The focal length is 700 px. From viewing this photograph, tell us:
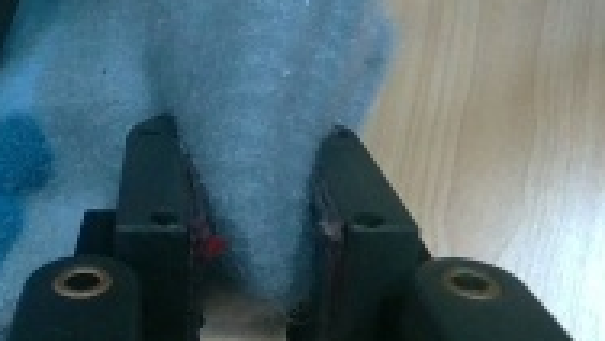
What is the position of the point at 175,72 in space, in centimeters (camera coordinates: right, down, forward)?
(-1.8, -1.4, 9.5)

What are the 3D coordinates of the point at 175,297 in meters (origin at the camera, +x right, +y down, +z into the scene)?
(-0.013, 0.013, 0.072)

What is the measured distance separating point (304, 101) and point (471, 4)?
0.187 m

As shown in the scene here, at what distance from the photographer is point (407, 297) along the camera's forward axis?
7.6cm

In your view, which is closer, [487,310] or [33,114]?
[487,310]

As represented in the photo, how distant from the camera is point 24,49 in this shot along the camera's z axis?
0.112 meters

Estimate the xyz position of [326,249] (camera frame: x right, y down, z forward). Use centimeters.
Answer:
(0.2, 0.9, 8.0)

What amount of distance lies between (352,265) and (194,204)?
21mm

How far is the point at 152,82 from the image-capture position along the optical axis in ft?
0.316

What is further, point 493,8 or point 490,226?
point 493,8

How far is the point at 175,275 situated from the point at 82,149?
3.2cm

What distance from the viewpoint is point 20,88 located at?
0.100 metres

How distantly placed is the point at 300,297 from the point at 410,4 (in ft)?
0.643

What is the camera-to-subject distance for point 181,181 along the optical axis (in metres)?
0.080

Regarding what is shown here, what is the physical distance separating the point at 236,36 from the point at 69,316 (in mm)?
45

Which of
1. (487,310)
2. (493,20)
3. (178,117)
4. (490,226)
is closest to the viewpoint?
(487,310)

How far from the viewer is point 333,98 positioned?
0.313 ft

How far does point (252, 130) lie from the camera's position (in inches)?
3.39

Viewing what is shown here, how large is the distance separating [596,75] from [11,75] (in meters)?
0.203

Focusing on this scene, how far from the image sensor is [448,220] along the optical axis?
0.764 feet

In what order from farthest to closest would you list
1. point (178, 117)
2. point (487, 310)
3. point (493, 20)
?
point (493, 20) > point (178, 117) > point (487, 310)

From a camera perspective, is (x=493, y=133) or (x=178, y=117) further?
(x=493, y=133)

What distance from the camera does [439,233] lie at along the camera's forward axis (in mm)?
231
